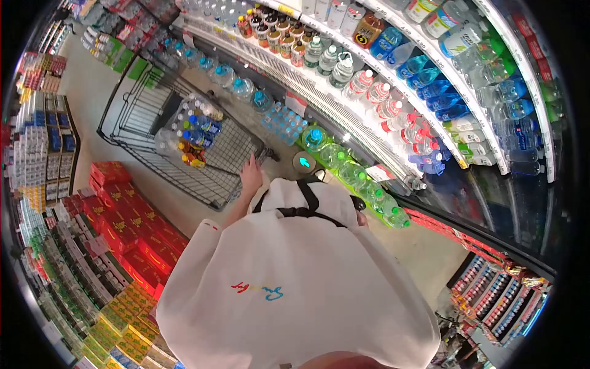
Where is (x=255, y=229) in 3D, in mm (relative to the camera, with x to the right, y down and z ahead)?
(-59, 107, 352)

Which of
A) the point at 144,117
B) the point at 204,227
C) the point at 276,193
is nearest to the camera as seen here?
the point at 204,227

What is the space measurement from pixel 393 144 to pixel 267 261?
107.3cm

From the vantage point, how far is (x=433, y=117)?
2.143 feet

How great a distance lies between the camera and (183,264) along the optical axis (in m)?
0.25

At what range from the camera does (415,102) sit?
0.66m

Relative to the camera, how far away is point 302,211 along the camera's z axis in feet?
1.58

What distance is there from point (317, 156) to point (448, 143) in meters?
0.93

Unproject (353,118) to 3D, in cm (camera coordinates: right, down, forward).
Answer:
(41.9, -33.8, 108.4)

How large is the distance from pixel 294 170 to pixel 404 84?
103.0 centimetres

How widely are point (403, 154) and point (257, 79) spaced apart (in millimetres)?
1133

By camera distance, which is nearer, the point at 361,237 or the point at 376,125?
the point at 361,237

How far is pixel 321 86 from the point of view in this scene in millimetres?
1036

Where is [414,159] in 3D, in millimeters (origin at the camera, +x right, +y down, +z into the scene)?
(825, -91, 1001)

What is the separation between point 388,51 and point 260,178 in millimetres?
712

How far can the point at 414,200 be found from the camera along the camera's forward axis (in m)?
1.11

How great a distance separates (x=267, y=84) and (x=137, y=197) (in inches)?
63.68

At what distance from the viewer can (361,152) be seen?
1.18m

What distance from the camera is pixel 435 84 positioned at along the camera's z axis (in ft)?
1.64

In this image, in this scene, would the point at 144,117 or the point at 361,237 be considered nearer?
the point at 361,237

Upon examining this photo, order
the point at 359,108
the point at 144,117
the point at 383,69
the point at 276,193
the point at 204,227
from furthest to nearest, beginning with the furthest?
1. the point at 359,108
2. the point at 144,117
3. the point at 383,69
4. the point at 276,193
5. the point at 204,227

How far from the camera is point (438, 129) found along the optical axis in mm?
661

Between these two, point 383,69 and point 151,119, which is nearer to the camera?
point 383,69
